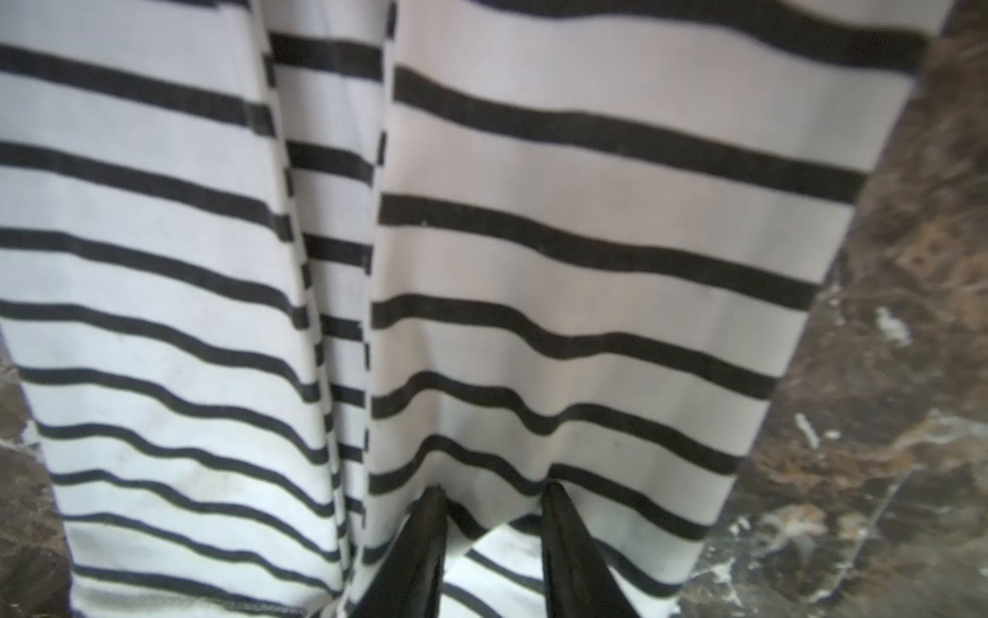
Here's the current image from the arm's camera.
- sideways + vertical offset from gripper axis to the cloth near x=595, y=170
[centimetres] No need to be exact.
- 2 cm to the right and 8 cm up.
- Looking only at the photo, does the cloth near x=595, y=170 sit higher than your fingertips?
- Yes.
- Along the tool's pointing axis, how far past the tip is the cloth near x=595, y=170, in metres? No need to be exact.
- 0.01 m.
